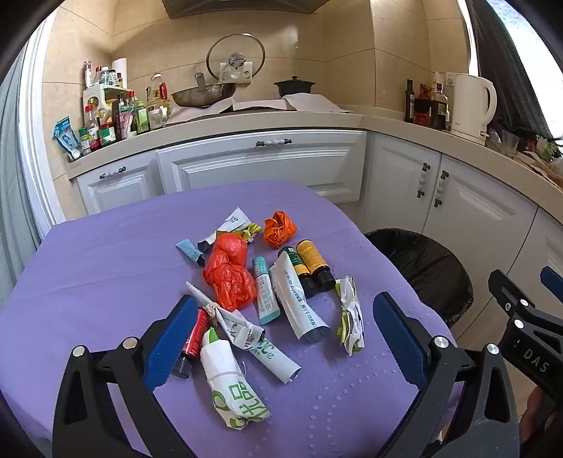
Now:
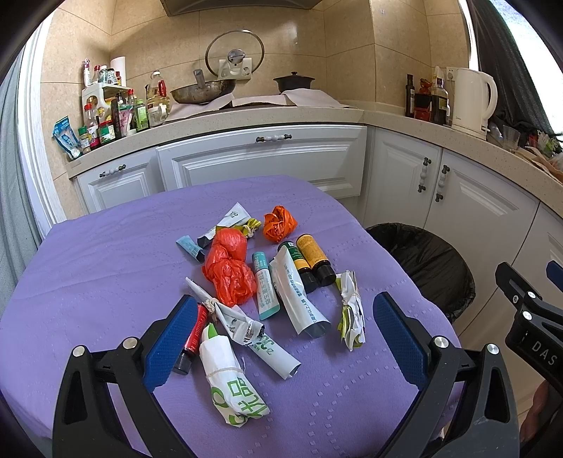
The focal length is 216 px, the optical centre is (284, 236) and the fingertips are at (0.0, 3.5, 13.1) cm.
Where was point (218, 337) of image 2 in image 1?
[219, 341]
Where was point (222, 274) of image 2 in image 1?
[223, 279]
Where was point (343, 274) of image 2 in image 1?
[343, 280]
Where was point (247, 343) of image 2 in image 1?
[248, 348]
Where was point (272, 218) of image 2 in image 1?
[273, 224]
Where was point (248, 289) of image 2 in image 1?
[248, 294]
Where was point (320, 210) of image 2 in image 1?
[319, 215]
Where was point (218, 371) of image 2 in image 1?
[219, 375]
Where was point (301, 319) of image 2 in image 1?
[300, 324]
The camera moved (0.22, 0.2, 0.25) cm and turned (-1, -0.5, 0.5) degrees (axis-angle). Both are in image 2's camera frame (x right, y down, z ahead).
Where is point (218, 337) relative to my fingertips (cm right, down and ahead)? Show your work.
Same point in image 1: (219, 341)
Lens distortion: too large to triangulate
Depth by eye ≈ 15.6 cm
Right of the camera ≈ -5.4 cm
Down from the camera ≈ 8.2 cm
Offset = (right, down, depth) − fingertips = (-5.4, 8.2, 15.6) − (0.0, 3.5, 13.1) = (-5.4, 4.7, 2.5) cm
Between the fingers? no
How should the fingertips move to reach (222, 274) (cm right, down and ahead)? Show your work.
Same point in image 1: (223, 279)
Lens distortion: small
With the camera's turn undone = (223, 279) rotated by (1, 0.5, -0.5) degrees = (226, 276)
Disparity in x = 226 − 222 = 4 px, too small to triangulate
Depth by eye ≈ 20.7 cm
Right of the camera ≈ -6.2 cm
Down from the camera ≈ 3.8 cm
Offset = (right, down, depth) − fingertips = (-6.2, 3.8, 20.7) − (0.0, 3.5, 13.1) = (-6.2, 0.3, 7.6) cm
Between the fingers? no
